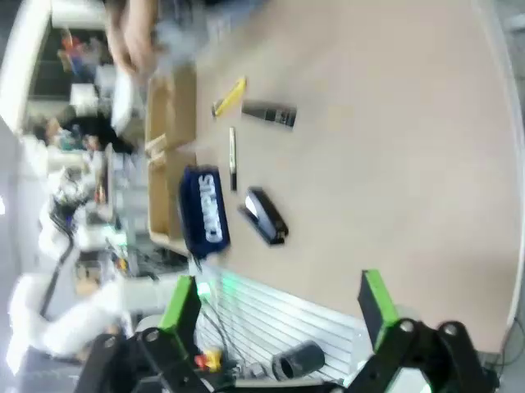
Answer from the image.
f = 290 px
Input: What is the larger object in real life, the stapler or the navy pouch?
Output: the navy pouch
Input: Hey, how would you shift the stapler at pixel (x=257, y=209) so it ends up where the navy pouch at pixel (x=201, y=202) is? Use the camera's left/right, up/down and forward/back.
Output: 13.1 cm to the left, 1.1 cm up, 14.1 cm forward
